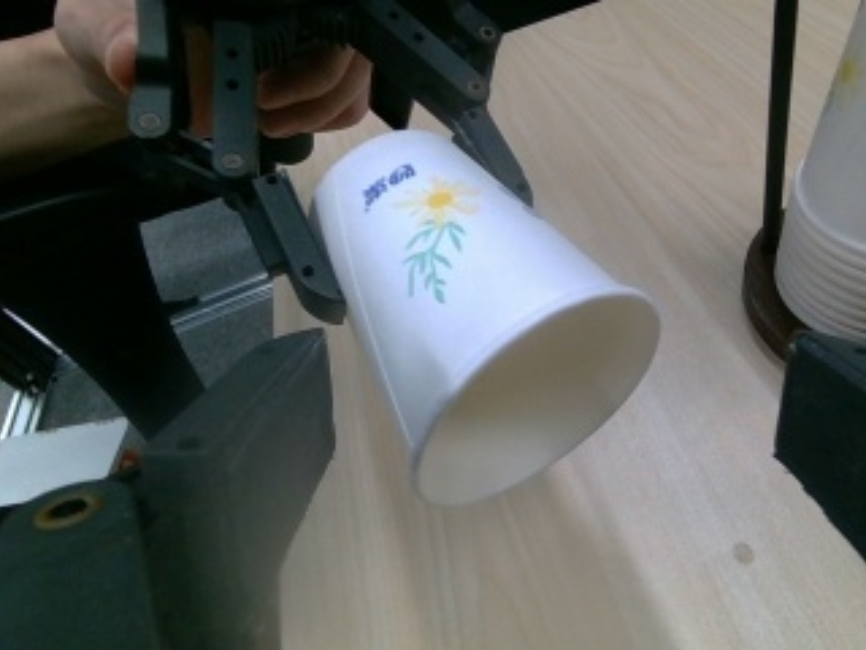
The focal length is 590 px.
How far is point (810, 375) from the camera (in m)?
0.09
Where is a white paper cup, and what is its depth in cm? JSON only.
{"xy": [510, 339], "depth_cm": 10.4}
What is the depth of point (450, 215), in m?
0.13
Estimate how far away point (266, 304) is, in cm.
137.5
